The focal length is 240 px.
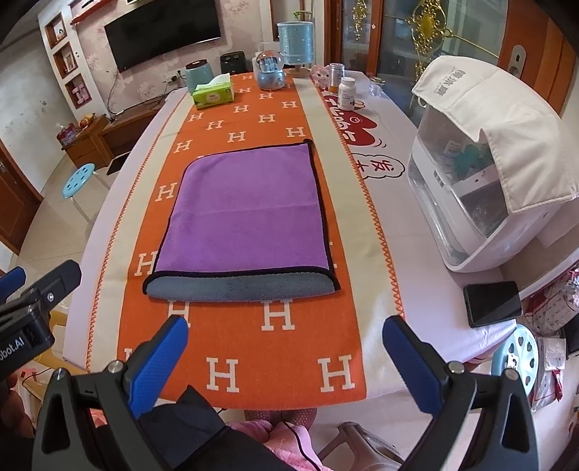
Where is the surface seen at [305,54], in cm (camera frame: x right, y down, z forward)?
(6.5, -70.4, 70.7)

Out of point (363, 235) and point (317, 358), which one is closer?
point (317, 358)

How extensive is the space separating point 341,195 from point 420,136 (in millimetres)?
188

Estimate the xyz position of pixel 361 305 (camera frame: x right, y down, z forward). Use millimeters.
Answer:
(101, 97, 306)

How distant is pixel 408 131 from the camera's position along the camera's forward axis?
0.56 m

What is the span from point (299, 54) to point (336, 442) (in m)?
1.50

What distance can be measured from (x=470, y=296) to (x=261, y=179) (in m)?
0.43

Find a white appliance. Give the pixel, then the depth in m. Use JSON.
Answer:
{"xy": [475, 199], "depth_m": 0.245}

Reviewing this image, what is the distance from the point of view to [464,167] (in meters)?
0.31

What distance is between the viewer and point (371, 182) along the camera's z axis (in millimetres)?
441

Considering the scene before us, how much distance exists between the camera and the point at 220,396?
0.24 m

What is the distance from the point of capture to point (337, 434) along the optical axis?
2.353 feet

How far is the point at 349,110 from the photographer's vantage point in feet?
2.02

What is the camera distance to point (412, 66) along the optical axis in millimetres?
537

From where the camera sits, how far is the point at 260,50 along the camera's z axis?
5.464 ft

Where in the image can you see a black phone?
[492,302]

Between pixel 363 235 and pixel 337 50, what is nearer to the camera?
pixel 363 235

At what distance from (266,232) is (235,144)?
27.9 cm

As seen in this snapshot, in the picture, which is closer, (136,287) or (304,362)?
(304,362)
